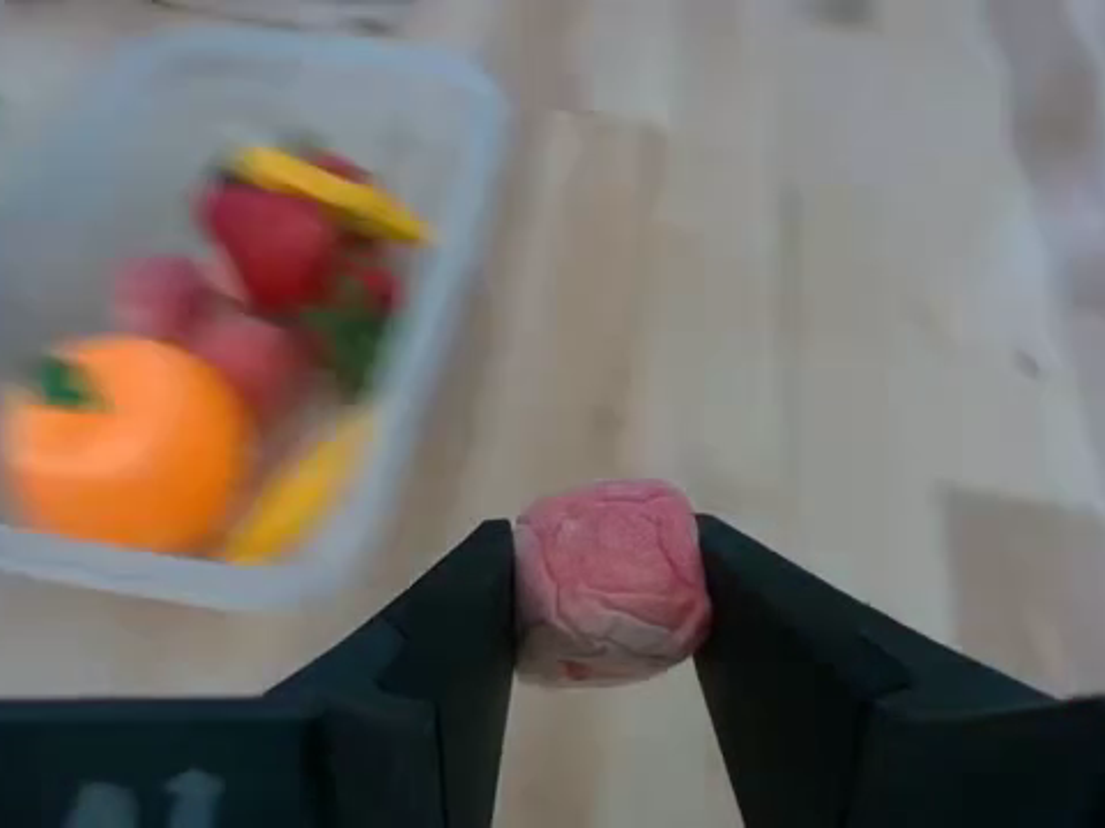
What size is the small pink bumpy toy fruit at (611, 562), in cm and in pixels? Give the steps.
Physical size ≈ 2.5 cm
Edges: (607, 481), (617, 683)
Apparent size = sqrt((617 - 607)^2 + (683 - 481)^2) = 202 px
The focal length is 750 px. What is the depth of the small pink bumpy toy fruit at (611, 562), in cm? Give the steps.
Distance from the camera = focal length * physical size / apparent size = 750 * 2.5 / 202 = 9.3 cm
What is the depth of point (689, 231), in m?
0.26
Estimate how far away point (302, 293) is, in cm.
20.5
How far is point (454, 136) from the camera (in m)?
0.29
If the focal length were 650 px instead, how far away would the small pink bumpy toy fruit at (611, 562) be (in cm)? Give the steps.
Distance from the camera = focal length * physical size / apparent size = 650 * 2.5 / 202 = 8.0 cm
